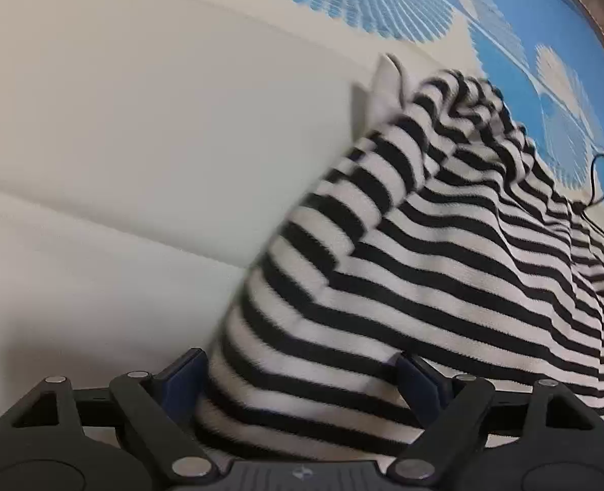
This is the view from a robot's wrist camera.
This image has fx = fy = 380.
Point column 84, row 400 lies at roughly 8.1cm from the camera.
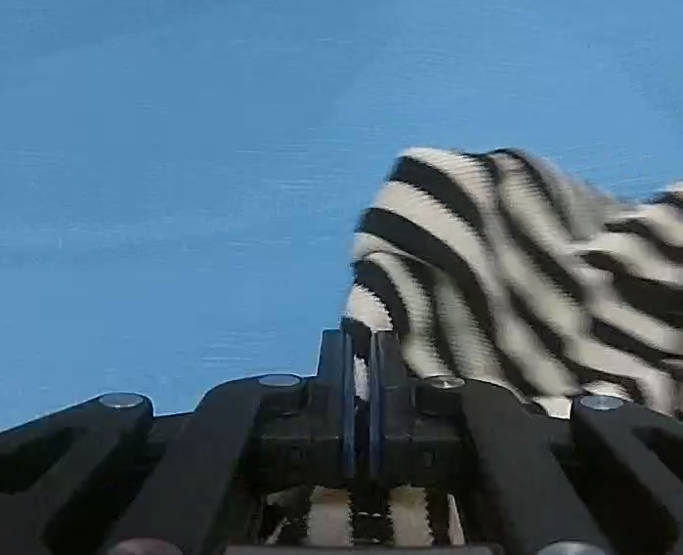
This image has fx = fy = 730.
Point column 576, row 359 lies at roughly 18.3cm from the camera.
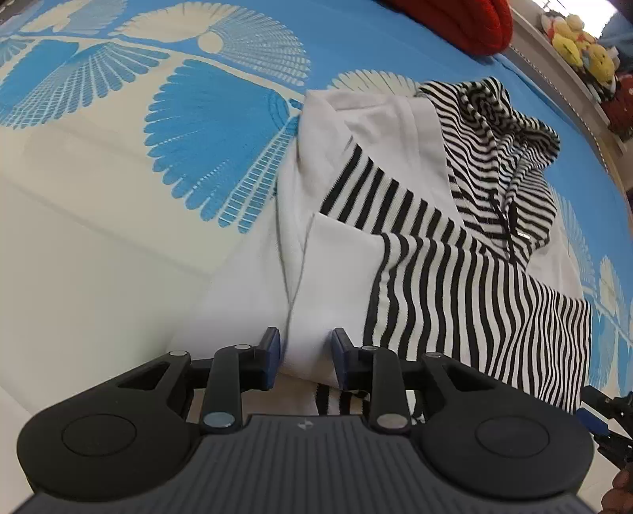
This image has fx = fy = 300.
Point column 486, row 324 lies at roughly 22.3cm from the camera.
